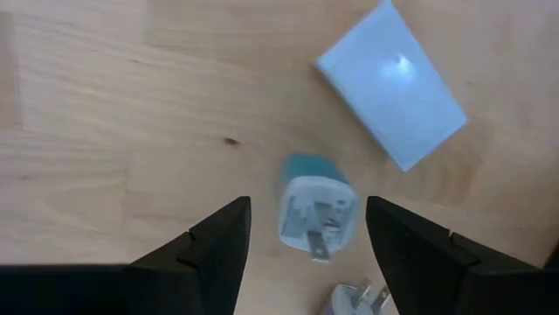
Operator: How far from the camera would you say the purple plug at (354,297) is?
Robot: 0.175 m
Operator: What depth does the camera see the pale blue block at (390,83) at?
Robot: 0.120 m
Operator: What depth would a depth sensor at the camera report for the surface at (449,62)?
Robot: 0.133 m
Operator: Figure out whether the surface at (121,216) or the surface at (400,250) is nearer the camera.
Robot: the surface at (400,250)
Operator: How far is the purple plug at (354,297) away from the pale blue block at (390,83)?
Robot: 0.130 m
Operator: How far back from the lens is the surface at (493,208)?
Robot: 0.162 m
